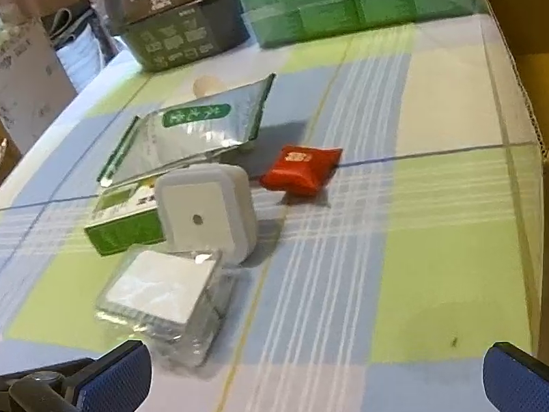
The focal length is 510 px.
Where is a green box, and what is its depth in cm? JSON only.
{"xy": [124, 215], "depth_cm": 37.4}
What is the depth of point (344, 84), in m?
0.488
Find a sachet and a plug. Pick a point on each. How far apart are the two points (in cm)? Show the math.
Sachet: pixel (300, 167), depth ≈ 36.8 cm
Plug: pixel (206, 222), depth ≈ 33.1 cm
Gap in the image plane ≈ 7.2 cm
Depth gap = 36.8 − 33.1 = 3.7 cm
Straight-line distance = √(gap in the image plane² + depth gap²) = √(7.2² + 3.7²) = 8.1 cm
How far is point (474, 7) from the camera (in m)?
0.523
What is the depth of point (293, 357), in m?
0.271
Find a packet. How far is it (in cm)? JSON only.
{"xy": [165, 297], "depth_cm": 28.0}
